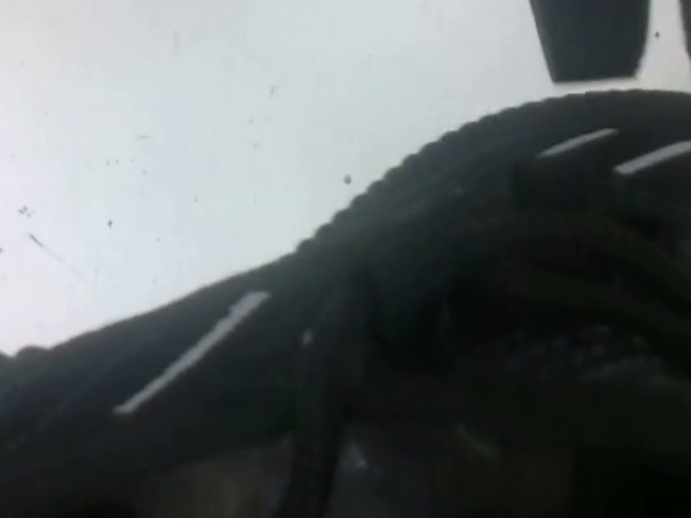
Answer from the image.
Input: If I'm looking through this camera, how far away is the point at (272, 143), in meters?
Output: 0.424
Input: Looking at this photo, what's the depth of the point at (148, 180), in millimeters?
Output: 403
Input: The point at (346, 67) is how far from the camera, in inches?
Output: 17.4
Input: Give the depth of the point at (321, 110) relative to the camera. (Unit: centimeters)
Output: 43.5
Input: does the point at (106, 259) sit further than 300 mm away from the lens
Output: yes
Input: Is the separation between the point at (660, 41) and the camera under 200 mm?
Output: no
